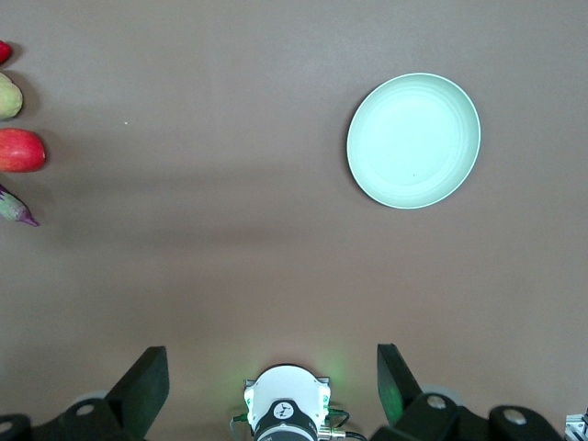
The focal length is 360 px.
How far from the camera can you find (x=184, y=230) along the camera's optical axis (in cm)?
66.5

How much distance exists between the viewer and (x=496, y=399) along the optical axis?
0.792 metres

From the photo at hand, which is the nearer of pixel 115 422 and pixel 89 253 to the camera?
pixel 115 422

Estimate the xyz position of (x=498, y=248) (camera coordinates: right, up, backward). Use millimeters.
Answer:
(389, -51, -679)

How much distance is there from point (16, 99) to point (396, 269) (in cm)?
71.9

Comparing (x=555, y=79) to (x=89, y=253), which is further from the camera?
(x=89, y=253)

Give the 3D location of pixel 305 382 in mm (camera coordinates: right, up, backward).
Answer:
(19, -335, -739)

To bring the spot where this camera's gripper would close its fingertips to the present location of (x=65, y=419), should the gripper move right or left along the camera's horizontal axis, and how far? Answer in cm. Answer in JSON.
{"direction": "left", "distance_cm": 5.5}

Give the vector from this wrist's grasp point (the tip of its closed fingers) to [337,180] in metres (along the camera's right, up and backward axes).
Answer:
(0.085, 0.134, -0.474)

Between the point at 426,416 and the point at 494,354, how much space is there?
0.798 m

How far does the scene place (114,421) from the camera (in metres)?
0.098

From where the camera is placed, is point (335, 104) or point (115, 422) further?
point (335, 104)

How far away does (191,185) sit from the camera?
2.098ft

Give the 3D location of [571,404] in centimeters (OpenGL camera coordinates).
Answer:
(62.0, -41.2, -79.6)

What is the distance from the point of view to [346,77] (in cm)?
58.5

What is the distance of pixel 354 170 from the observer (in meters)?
0.616

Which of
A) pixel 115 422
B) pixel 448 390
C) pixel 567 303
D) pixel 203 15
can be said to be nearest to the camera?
pixel 115 422

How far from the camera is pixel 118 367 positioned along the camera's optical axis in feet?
2.502

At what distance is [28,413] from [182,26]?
89.2 cm

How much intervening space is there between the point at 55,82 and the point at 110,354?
540 millimetres

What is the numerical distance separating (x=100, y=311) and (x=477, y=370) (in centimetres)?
80.7

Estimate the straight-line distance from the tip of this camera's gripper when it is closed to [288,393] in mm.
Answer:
608

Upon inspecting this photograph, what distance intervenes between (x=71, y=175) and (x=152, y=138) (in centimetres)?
16.8

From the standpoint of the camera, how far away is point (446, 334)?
73.9 centimetres

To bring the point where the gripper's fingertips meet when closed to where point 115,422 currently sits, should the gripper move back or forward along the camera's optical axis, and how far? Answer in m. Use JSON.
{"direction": "back", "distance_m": 0.066}

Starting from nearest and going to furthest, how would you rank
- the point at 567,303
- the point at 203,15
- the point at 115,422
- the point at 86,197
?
the point at 115,422 < the point at 203,15 < the point at 86,197 < the point at 567,303

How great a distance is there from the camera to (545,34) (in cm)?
56.4
